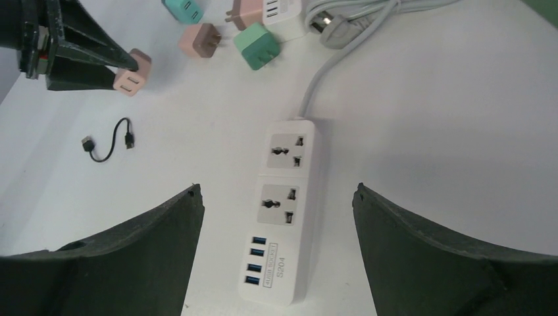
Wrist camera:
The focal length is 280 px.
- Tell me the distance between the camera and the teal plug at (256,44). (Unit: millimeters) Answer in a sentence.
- The depth is 330 millimeters.
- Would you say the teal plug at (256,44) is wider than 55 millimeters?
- no
